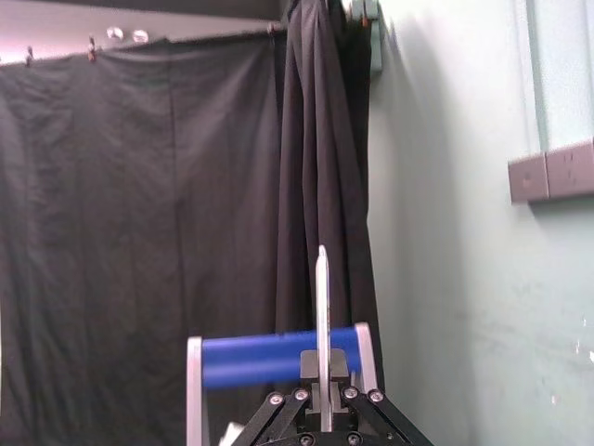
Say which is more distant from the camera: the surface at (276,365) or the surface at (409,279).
surface at (409,279)
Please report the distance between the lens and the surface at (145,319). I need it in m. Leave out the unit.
1.26
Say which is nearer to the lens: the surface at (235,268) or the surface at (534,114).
surface at (534,114)
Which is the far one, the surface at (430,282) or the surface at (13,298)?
surface at (13,298)
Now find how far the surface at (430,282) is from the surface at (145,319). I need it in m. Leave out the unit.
0.95
